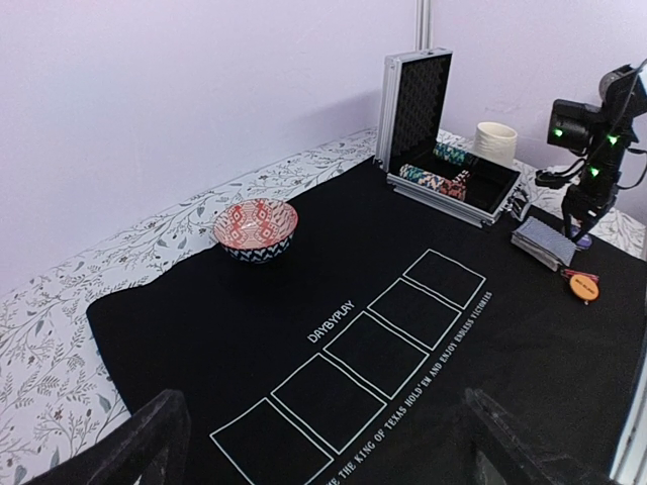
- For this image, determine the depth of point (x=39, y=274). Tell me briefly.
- It's 47.0 centimetres away.
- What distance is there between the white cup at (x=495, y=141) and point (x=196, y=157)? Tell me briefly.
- I get 58.7 centimetres.
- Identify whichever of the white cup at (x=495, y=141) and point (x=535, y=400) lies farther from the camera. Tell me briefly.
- The white cup at (x=495, y=141) is deeper.
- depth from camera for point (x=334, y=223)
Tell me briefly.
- It's 54.0 centimetres away.
